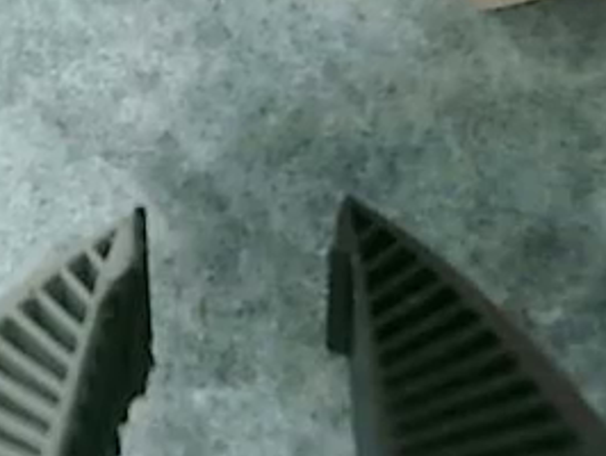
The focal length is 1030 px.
the surface at (51, 235) observed depth: 153 mm
the surface at (395, 345) observed depth: 106 mm
the surface at (44, 181) observed depth: 153 mm
the surface at (459, 263) observed depth: 142 mm
the surface at (461, 156) observed depth: 141 mm
the surface at (240, 108) observed depth: 147 mm
